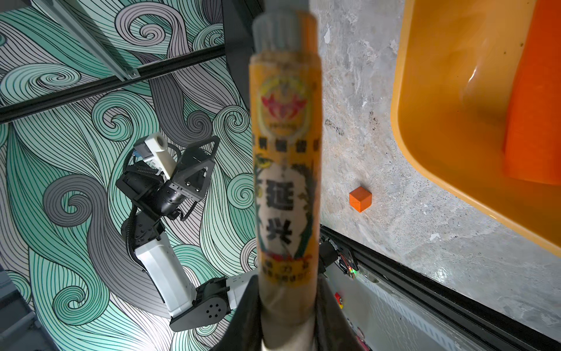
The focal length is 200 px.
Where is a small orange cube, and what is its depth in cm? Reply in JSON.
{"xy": [359, 196], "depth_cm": 36.1}
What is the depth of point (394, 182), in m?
0.298
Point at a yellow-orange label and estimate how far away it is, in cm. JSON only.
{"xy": [291, 154], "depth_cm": 4.9}
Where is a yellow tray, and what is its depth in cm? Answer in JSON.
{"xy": [462, 39], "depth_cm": 14.7}
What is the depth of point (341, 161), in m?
0.398
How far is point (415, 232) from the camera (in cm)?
29.9
